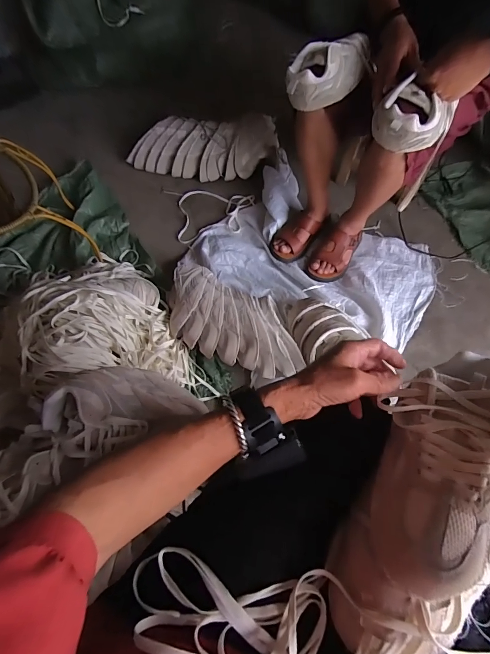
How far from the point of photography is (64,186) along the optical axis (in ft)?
5.687

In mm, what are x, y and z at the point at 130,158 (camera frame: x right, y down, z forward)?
(-571, -837, 1731)

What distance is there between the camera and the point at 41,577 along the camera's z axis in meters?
0.189

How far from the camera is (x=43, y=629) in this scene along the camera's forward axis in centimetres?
17.6

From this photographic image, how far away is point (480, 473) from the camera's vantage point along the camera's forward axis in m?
0.323

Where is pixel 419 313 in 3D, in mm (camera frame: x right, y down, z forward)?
(596, -45, 1189)

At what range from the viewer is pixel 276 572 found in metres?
0.356

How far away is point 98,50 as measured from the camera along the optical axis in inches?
68.24

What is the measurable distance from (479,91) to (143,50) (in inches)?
63.51

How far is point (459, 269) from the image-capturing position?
130.9 cm

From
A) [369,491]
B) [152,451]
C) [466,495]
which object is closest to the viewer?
[152,451]

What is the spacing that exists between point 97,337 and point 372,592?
728 mm

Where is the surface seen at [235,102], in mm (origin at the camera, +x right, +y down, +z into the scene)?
(-50, -1184, 1834)

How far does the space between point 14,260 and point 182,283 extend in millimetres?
1148

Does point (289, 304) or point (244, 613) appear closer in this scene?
point (244, 613)

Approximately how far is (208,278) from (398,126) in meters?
0.609

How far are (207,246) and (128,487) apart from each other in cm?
116.9

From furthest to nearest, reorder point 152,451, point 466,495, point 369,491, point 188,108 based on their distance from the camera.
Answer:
point 188,108
point 369,491
point 466,495
point 152,451

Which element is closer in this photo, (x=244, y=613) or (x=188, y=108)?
(x=244, y=613)

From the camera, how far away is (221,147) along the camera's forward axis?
1518mm

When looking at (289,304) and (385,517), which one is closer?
(385,517)

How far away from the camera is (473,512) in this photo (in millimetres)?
314

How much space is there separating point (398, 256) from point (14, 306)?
4.441 ft
